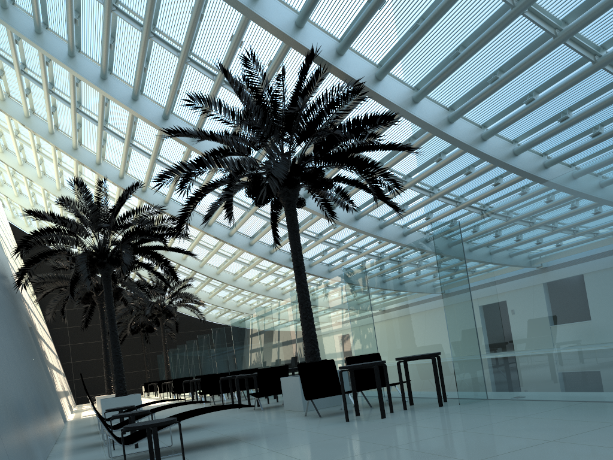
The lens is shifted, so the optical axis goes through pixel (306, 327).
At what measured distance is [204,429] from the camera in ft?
29.1

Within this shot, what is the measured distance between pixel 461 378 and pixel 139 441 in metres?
4.41

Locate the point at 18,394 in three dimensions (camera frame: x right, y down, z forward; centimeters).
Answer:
(-405, 94, 733)

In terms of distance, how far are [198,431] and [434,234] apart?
493 cm

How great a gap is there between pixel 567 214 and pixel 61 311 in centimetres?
1897

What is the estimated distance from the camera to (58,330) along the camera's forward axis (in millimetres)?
36168

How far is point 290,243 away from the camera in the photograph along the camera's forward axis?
10455 mm

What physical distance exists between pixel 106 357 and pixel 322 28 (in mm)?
13880

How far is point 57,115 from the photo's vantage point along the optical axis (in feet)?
62.4

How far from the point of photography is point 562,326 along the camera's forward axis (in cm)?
627

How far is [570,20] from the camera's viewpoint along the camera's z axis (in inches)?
351

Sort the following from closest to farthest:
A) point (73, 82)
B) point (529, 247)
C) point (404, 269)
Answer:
point (529, 247), point (404, 269), point (73, 82)

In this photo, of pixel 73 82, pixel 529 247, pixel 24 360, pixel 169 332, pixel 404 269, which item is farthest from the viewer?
pixel 169 332

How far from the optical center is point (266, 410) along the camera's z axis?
1089cm

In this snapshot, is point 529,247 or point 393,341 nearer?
point 529,247

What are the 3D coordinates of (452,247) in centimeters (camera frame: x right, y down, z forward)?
(214, -116, 762)

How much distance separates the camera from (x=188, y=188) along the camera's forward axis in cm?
1084

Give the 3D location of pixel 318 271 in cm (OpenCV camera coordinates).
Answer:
(55, -253, 2351)

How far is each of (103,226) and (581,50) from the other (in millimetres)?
10956

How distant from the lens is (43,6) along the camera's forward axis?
13674 millimetres

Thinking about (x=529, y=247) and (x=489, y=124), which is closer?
(x=529, y=247)

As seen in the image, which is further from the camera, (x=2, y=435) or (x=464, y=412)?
(x=464, y=412)

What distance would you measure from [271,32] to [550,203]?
22.8 feet
